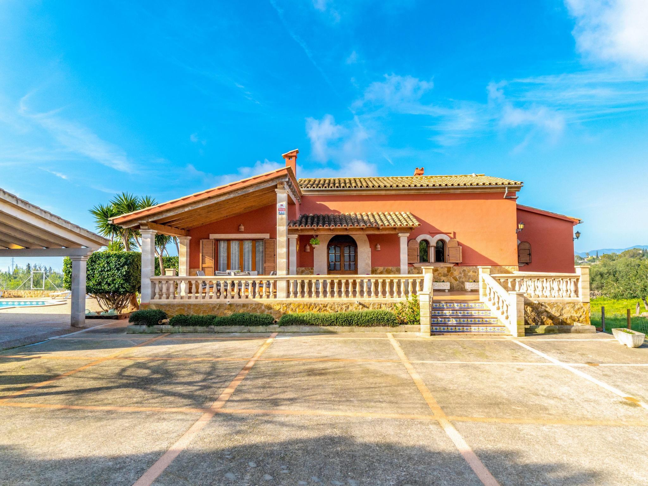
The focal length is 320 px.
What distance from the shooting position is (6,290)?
76.7 ft

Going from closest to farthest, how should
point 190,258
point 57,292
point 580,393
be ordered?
point 580,393 < point 190,258 < point 57,292

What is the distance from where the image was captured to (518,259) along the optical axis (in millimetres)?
15172

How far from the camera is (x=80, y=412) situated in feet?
14.2

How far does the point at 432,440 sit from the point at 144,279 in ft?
32.3

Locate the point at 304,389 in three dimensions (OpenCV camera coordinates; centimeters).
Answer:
(-31, 234, 513)

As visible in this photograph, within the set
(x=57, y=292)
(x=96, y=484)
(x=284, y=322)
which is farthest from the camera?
(x=57, y=292)

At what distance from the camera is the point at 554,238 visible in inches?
608

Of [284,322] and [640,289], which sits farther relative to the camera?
[640,289]

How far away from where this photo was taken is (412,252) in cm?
1446

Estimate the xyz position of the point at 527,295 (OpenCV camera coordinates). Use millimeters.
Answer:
(6394, 1652, 10070)

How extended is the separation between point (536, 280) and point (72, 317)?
15.3 m

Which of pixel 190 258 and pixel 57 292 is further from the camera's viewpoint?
pixel 57 292

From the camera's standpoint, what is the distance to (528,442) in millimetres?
3600

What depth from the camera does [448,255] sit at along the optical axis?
14.4 metres

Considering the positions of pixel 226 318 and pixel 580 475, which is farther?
pixel 226 318

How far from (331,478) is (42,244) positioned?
39.2ft

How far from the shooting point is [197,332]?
9.79m

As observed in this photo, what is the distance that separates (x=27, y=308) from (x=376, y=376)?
19.3 meters

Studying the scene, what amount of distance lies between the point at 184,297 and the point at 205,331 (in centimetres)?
145

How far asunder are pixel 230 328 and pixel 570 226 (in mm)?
16202

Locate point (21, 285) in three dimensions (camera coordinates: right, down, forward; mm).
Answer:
(-22578, 3148, 23938)

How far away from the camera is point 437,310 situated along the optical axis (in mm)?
10250
